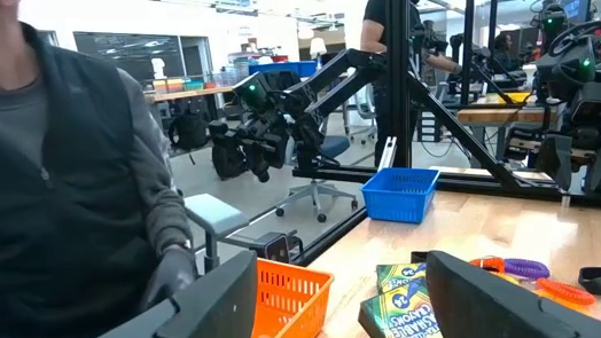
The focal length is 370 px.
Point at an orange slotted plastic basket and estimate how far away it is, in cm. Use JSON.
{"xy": [294, 288], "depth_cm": 39.5}
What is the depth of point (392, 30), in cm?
71.4
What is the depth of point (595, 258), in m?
0.467
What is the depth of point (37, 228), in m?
0.456
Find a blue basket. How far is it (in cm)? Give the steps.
Position in the image: (398, 205)
Endpoints: (362, 192), (431, 197)
Apparent size = sqrt((431 - 362)^2 + (197 - 192)^2) = 69 px
Physical size: about 11.0 cm
Distance from the camera = focal length * physical size / apparent size = 370 * 11.0 / 69 = 59.0 cm
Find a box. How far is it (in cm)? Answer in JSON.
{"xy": [398, 322], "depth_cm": 31.7}
